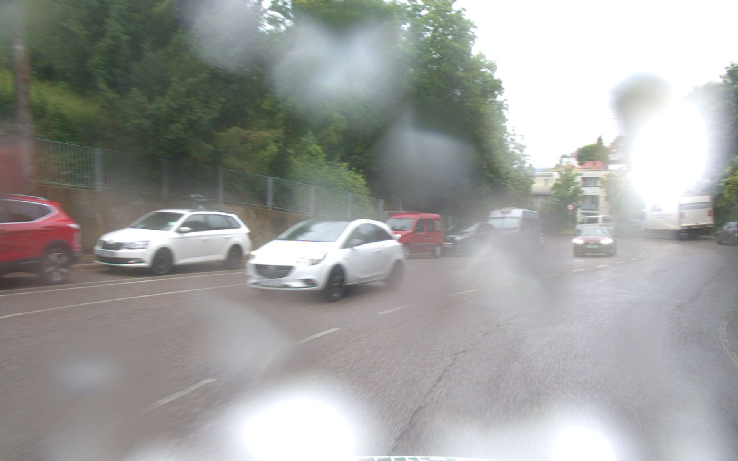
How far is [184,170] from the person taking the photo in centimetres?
2227

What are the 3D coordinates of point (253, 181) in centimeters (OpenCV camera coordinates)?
(-479, -171, 2455)

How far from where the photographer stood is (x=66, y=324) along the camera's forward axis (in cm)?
806

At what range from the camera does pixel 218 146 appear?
63.9 feet

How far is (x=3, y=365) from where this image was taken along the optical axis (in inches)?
232

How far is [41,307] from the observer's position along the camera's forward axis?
29.8ft

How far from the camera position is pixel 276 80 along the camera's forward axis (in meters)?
21.1

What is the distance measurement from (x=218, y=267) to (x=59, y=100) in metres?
11.6

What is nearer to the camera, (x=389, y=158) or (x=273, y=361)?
(x=273, y=361)

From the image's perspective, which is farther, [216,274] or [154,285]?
[216,274]

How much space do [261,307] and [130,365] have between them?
363 cm

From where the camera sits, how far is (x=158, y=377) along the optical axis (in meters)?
5.79

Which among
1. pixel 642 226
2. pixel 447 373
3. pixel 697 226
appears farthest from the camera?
pixel 642 226

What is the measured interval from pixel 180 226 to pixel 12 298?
16.8 feet

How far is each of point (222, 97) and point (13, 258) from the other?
9.62 metres

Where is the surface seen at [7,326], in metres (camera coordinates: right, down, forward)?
(-4.56, 1.18, 7.70)

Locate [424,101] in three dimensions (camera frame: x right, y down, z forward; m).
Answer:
(2.71, -6.53, 34.06)

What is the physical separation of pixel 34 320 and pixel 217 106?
11781 millimetres

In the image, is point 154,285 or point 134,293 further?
point 154,285

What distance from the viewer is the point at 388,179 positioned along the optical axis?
42.2 m

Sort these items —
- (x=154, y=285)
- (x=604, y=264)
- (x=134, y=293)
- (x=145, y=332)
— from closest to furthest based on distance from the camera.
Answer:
(x=145, y=332) < (x=134, y=293) < (x=154, y=285) < (x=604, y=264)

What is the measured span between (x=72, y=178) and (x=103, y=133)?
2.68 m

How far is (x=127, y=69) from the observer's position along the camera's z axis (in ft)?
59.6
